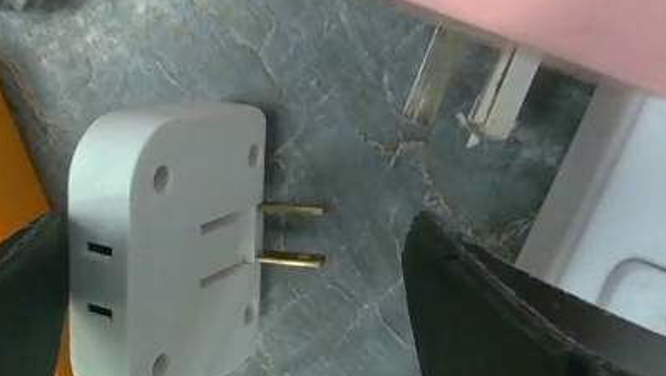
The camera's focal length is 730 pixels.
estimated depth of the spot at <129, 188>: 124 mm
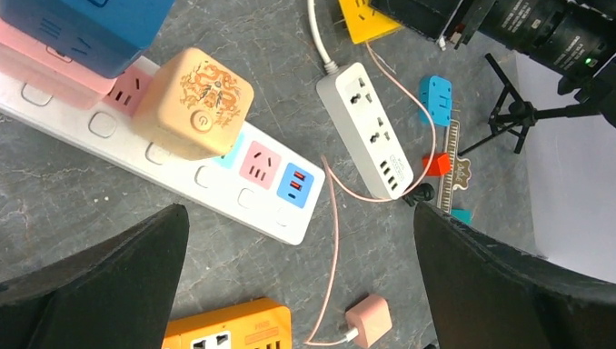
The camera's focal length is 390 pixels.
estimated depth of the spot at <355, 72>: 413 mm
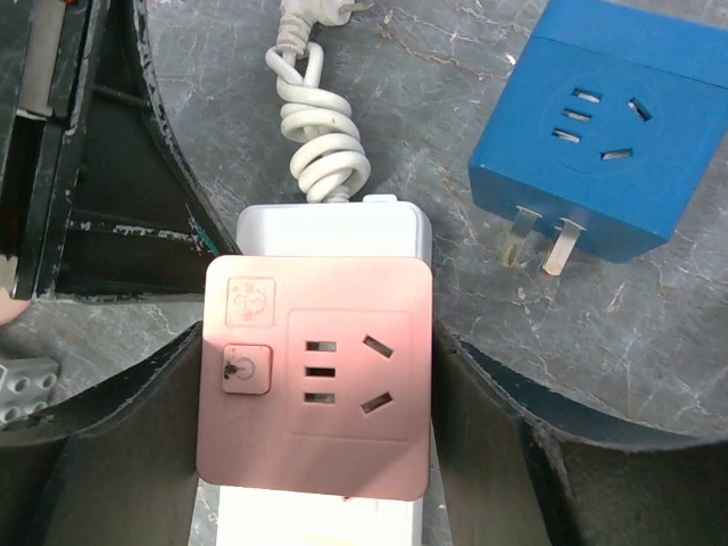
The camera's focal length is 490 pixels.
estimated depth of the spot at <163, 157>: 152 mm
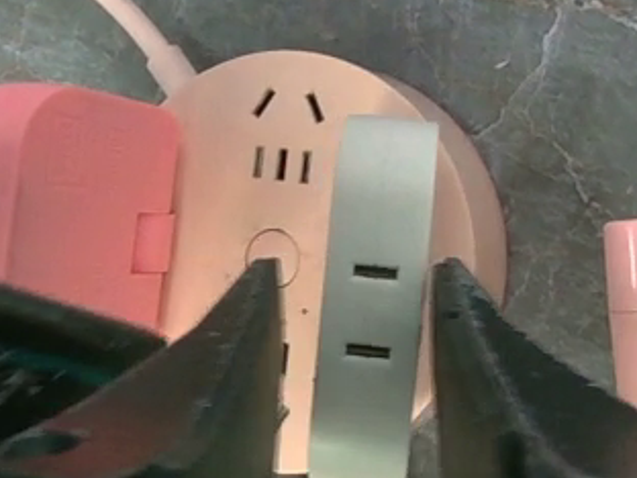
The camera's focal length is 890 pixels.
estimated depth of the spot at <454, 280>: 130 mm
